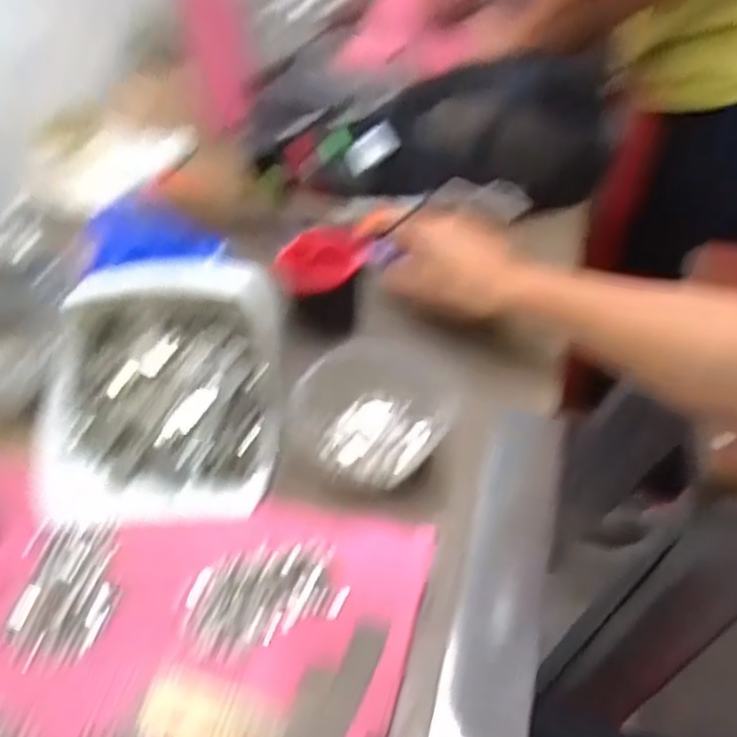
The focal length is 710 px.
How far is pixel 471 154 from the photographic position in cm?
81.1

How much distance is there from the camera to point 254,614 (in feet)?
1.295

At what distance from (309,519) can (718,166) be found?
1.989 feet

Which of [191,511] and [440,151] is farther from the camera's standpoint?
[440,151]

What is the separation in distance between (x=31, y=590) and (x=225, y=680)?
133 millimetres

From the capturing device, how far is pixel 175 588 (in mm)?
409

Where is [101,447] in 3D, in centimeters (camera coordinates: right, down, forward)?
(-17.9, 5.4, 47.5)

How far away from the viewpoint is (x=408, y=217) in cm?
66.1

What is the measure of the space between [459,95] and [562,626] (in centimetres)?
78.0

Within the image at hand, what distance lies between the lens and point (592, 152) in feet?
2.625

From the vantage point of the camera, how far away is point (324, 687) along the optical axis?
36.6 centimetres

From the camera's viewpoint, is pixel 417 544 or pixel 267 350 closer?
pixel 417 544

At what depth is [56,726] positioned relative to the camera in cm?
34.9

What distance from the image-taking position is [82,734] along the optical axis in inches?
13.63

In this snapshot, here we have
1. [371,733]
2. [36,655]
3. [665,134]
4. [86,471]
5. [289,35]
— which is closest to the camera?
[371,733]

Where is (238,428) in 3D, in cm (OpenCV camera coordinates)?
(-8.8, 4.2, 47.9)

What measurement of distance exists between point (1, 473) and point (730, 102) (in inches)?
28.87

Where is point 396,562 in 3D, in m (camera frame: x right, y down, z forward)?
(0.017, 0.118, 0.419)

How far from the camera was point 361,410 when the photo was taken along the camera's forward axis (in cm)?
51.0

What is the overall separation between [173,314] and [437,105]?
396 millimetres

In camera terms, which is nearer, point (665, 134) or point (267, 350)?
point (267, 350)

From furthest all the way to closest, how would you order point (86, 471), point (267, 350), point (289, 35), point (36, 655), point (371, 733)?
point (289, 35) → point (267, 350) → point (86, 471) → point (36, 655) → point (371, 733)

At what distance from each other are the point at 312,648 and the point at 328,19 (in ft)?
2.842
